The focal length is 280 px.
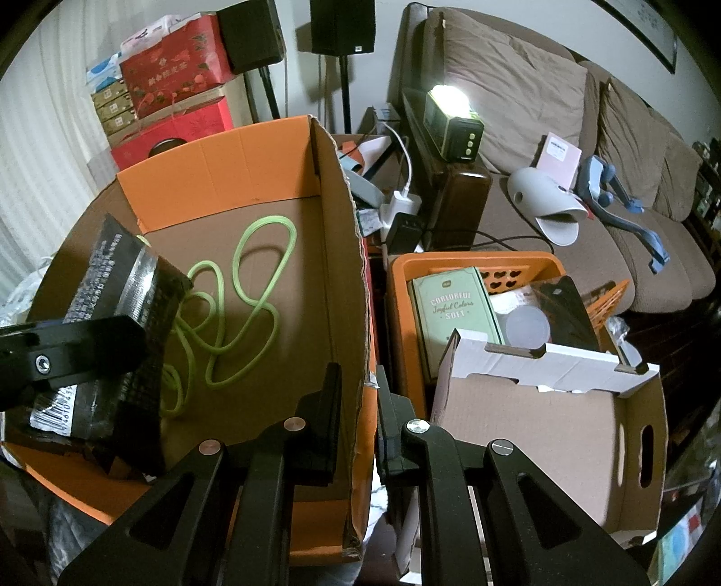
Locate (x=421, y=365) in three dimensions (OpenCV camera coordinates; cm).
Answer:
(6.4, 6.3, 25.6)

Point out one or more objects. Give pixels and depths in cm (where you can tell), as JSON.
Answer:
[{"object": "orange crate", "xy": [473, 260], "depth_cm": 31.1}, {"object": "white-edged cardboard box", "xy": [541, 406], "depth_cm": 20.5}, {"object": "brown sofa", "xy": [586, 135]}, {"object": "bright lamp", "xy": [451, 117], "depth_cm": 31.8}, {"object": "green box", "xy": [455, 311], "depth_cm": 27.5}]

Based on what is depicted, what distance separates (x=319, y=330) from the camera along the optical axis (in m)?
0.19

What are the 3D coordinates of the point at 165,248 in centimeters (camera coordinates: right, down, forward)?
(-20.7, -5.6, 25.1)

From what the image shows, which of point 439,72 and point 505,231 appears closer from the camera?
point 505,231

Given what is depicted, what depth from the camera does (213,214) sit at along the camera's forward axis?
0.907 feet

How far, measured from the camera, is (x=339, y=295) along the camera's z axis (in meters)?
0.16

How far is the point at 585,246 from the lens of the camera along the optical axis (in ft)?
1.65

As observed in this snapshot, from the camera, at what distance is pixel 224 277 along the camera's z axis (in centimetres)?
22.4

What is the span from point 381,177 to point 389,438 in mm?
609

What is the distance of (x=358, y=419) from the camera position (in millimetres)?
75

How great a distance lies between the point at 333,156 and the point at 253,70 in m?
0.88

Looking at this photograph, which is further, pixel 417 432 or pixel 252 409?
pixel 252 409

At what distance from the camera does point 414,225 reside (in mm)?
416

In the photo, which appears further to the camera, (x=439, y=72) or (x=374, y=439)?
(x=439, y=72)

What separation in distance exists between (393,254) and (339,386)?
372 millimetres

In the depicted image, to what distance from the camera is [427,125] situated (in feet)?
1.41

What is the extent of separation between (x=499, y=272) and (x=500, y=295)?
3.2 centimetres
